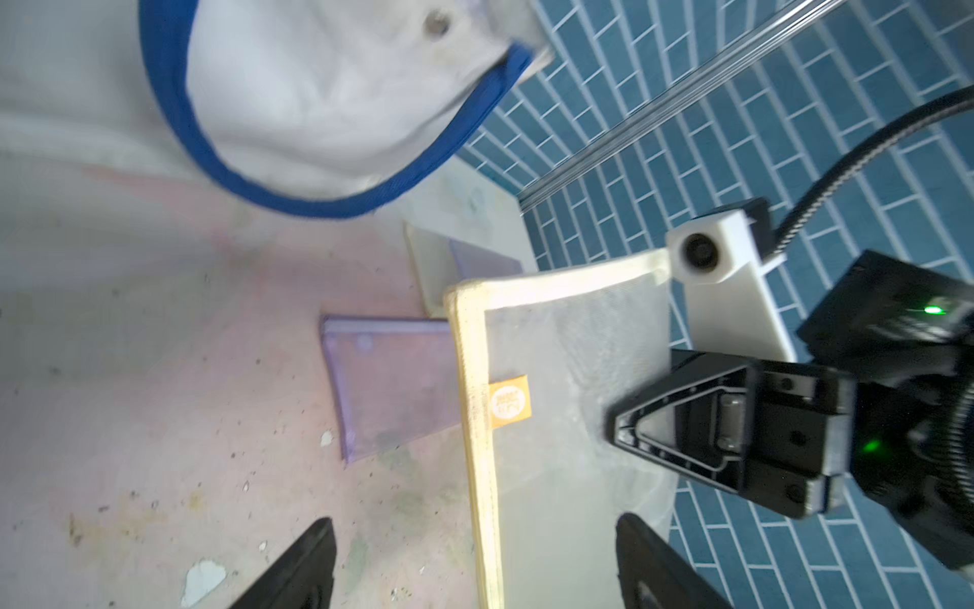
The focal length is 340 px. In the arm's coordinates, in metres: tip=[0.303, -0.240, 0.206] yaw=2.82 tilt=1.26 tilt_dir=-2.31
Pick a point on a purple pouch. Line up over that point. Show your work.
Purple pouch: at (390, 390)
Spot straight below the gripper: (213, 543)
Offset right in the image ≈ 0.104 m
Offset up in the image ≈ 0.122 m
Image right, in the arm's axes = (cos(yaw), sin(yaw)) = (cos(2.82), sin(2.82)) = (-0.949, 0.316)
Image up, in the arm's axes = (-sin(yaw), cos(yaw)) = (-0.316, -0.949)
Move = offset right × image right + offset up × image up = 0.104 × (-0.949, 0.316) + 0.122 × (-0.316, -0.949) = (-0.137, -0.083) m
Goal = tip + move = (0.303, -0.240) + (-0.137, -0.083) = (0.166, -0.323) m
Length of the move = √((-0.137)² + (-0.083)²) = 0.160 m
Lined up before moving (within 0.02 m)? 0.160 ≥ 0.02, so no
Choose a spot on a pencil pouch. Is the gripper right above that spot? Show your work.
Pencil pouch: at (558, 412)
Spot straight below the gripper: (213, 543)
Offset right in the image ≈ 0.054 m
Offset up in the image ≈ 0.043 m
Image right, in the arm's axes = (cos(yaw), sin(yaw)) = (cos(2.82), sin(2.82)) = (-0.949, 0.316)
Image up, in the arm's axes = (-sin(yaw), cos(yaw)) = (-0.316, -0.949)
Move = offset right × image right + offset up × image up = 0.054 × (-0.949, 0.316) + 0.043 × (-0.316, -0.949) = (-0.065, -0.024) m
Goal = tip + move = (0.303, -0.240) + (-0.065, -0.024) = (0.238, -0.264) m
Length of the move = √((-0.065)² + (-0.024)²) = 0.069 m
Lined up (within 0.02 m)? 0.069 ≥ 0.02, so no
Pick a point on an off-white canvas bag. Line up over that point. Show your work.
Off-white canvas bag: at (316, 106)
Spot straight below the gripper: (213, 543)
Offset right in the image ≈ -0.066 m, after correcting for the viewing angle (in raw pixels, the point is right of the landing spot)
Offset up in the image ≈ 0.180 m
Image right, in the arm's axes = (cos(yaw), sin(yaw)) = (cos(2.82), sin(2.82)) = (-0.949, 0.316)
Image up, in the arm's axes = (-sin(yaw), cos(yaw)) = (-0.316, -0.949)
Move = offset right × image right + offset up × image up = -0.066 × (-0.949, 0.316) + 0.180 × (-0.316, -0.949) = (0.006, -0.192) m
Goal = tip + move = (0.303, -0.240) + (0.006, -0.192) = (0.309, -0.432) m
Length of the move = √(0.006² + (-0.192)²) = 0.192 m
Lined up before moving (within 0.02 m)? 0.192 ≥ 0.02, so no
